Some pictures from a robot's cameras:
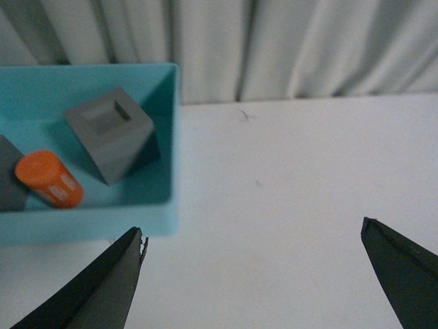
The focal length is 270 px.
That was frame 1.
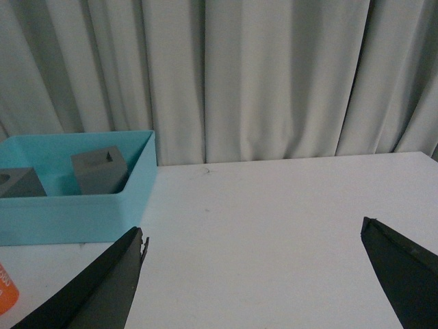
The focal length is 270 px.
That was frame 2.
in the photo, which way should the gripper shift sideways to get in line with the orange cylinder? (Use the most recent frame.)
Left
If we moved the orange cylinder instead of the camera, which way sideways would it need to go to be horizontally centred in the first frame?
Right
